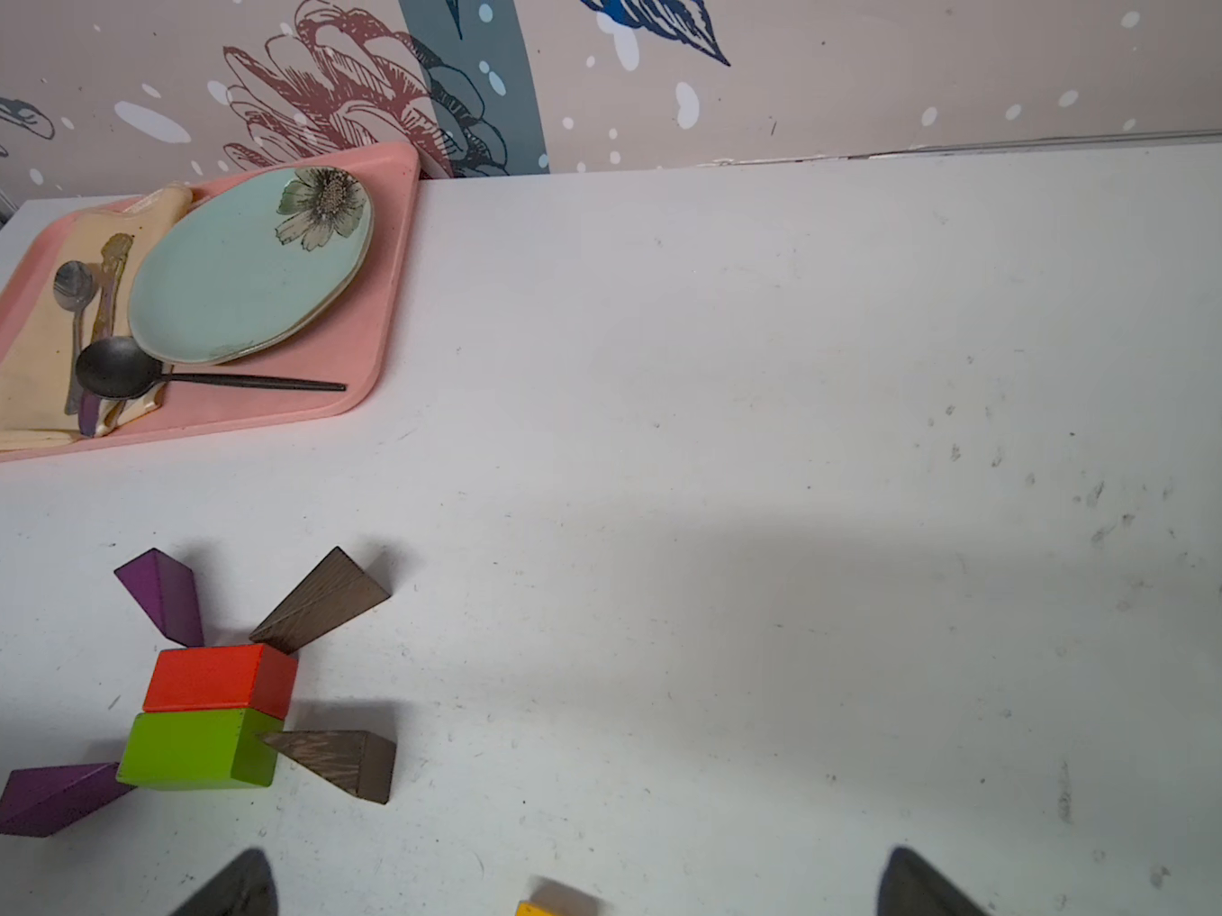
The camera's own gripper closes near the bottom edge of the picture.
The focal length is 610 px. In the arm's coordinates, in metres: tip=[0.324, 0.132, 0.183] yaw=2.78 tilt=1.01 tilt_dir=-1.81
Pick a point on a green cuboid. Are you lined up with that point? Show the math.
Green cuboid: pixel (199, 749)
Spot straight below the gripper: (656, 904)
Error right in the picture ≈ -0.203 m
Error up in the picture ≈ 0.055 m
Picture right, in the arm's axes = (cos(yaw), sin(yaw)) = (cos(2.78), sin(2.78)) = (-0.935, 0.354)
Picture up, in the arm's axes = (-sin(yaw), cos(yaw)) = (-0.354, -0.935)
Move = error right × picture right + error up × picture up = -0.203 × (-0.935, 0.354) + 0.055 × (-0.354, -0.935) = (0.170, -0.123) m
Goal = tip + move = (0.324, 0.132) + (0.170, -0.123) = (0.494, 0.009) m
Distance to move = √(0.170² + (-0.123)²) = 0.210 m
Lined up (within 0.02 m)? 0.210 ≥ 0.02, so no
